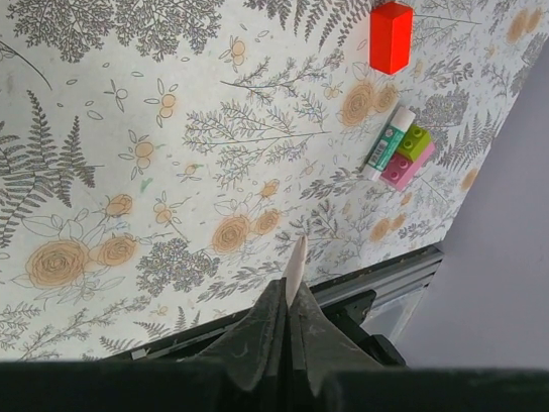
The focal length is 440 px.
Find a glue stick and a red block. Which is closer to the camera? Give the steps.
Glue stick: pixel (403, 118), depth ≈ 45.4 cm
Red block: pixel (394, 14), depth ≈ 35.1 cm
Comparison: 35.1 < 45.4
Closer: red block
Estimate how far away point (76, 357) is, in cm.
35.4
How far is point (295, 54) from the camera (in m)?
0.33
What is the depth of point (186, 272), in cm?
38.5
